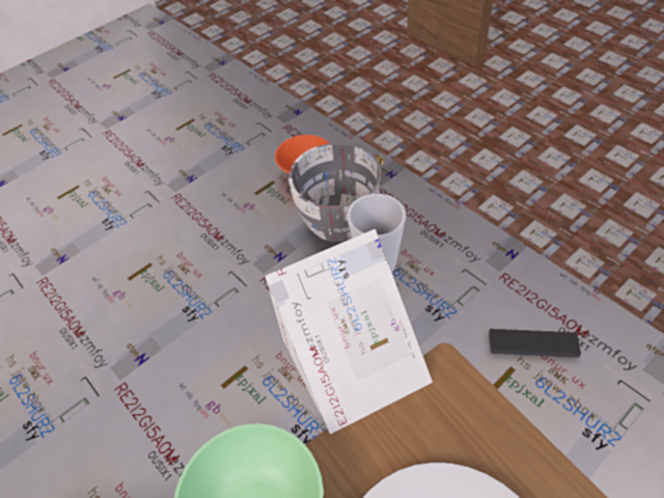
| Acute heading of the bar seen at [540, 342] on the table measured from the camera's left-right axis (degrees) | 5° |
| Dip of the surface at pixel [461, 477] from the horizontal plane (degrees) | 16° |
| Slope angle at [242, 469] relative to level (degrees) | 40° |
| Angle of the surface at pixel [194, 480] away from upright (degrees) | 23° |
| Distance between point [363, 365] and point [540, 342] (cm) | 20 centimetres |
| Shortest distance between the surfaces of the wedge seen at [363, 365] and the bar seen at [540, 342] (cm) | 7 centimetres |
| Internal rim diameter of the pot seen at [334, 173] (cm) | 11 centimetres |
